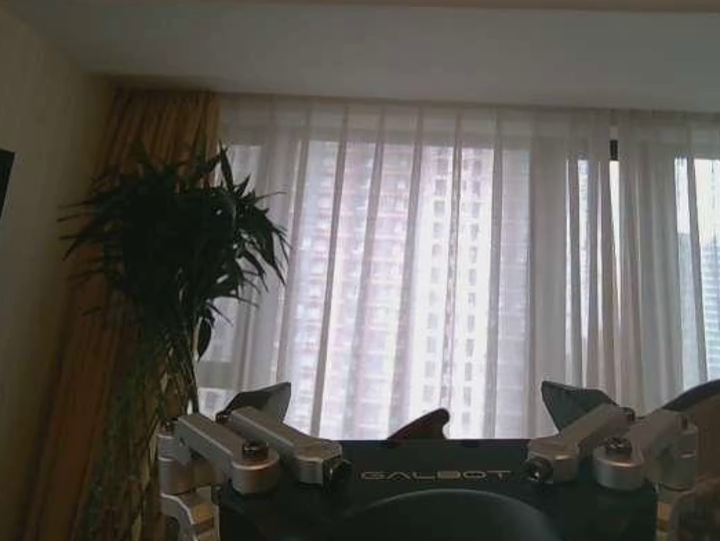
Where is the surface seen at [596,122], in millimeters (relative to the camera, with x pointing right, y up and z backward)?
(1150, 722, -2569)

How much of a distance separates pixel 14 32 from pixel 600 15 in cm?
212.3

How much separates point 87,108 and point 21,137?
1.390 feet

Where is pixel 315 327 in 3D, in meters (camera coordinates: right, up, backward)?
(-0.200, -0.259, -2.492)

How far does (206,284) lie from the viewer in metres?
1.852

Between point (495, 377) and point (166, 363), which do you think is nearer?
point (166, 363)

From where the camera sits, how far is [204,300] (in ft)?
6.212

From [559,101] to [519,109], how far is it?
26.5cm

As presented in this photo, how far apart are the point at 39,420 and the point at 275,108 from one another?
1.766m

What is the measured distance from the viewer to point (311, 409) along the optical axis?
2414 mm

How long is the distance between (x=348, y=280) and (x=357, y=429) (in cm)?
66.3

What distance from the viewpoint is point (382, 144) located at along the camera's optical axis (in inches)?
104.47

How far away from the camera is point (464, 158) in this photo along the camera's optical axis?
259.3 cm

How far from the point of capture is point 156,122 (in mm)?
2643

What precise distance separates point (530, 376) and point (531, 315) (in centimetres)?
26.9

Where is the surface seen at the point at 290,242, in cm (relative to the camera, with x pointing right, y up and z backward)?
(-32.4, 13.5, -258.7)

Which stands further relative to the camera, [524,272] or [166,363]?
[524,272]

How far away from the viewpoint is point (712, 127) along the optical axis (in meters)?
2.518

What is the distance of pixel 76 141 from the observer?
2474 mm

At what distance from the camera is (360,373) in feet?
7.954

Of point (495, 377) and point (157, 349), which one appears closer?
point (157, 349)
